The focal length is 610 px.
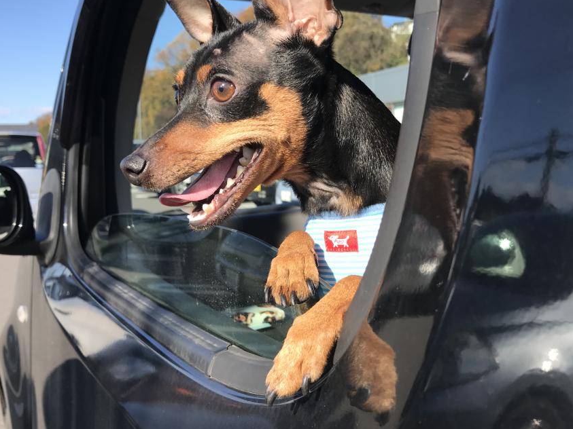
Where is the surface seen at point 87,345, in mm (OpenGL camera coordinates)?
(-528, -347, -1590)

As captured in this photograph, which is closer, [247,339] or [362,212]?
[247,339]

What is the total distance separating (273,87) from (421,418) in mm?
1539

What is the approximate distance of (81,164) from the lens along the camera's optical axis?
221 centimetres

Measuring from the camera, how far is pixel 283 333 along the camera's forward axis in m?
1.36

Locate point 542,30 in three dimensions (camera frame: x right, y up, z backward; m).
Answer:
(0.28, 0.20, -0.69)

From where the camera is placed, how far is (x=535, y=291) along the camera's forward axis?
660mm

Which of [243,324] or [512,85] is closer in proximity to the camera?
[512,85]

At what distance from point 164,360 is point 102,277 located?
652 mm

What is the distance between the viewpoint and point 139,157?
1.92m

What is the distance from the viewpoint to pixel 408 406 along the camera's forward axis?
69cm

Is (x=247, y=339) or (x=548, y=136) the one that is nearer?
(x=548, y=136)

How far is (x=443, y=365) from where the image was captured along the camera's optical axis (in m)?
0.67

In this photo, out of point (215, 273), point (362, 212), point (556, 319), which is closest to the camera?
point (556, 319)

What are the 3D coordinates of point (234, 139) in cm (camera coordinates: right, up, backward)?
(-17, 24, -196)

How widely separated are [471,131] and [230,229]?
1.23 meters

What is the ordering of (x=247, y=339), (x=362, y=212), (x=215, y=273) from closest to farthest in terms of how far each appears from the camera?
1. (x=247, y=339)
2. (x=215, y=273)
3. (x=362, y=212)

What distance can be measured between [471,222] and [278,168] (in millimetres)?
1406

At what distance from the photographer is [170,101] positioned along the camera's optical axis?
2.73 meters

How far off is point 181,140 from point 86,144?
486mm

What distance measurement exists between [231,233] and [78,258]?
0.57 m

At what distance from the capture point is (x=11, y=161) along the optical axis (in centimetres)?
1175

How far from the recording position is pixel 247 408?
985 mm
